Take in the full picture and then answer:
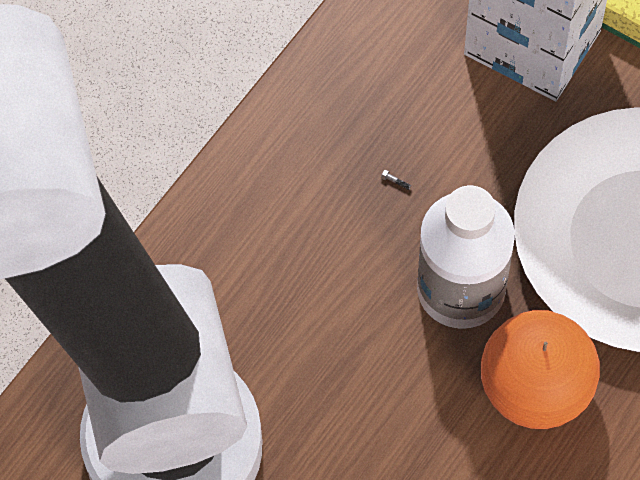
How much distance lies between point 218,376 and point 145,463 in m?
0.074

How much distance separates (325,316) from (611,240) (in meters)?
0.195

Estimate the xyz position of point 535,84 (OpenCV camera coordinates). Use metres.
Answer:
(0.146, -0.105, 1.485)

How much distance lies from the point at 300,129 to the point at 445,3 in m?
0.140

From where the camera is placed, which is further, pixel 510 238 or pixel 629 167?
pixel 629 167

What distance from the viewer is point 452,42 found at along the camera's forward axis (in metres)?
1.510

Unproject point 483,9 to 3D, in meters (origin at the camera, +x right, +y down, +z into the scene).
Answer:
(0.107, -0.151, 1.439)

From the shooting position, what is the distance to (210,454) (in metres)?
1.277

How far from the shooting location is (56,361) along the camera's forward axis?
1416 millimetres

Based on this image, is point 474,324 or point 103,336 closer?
point 103,336

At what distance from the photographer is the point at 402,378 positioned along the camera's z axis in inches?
55.44

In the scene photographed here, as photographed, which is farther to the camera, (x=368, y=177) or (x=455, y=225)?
(x=368, y=177)

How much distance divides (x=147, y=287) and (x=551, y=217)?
40.4 cm

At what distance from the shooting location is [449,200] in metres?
1.325

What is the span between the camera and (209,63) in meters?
2.284

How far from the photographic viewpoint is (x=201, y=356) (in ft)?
4.038

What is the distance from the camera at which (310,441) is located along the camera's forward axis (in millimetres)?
1391

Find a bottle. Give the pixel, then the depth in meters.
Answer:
[464, 258], 1.338 meters
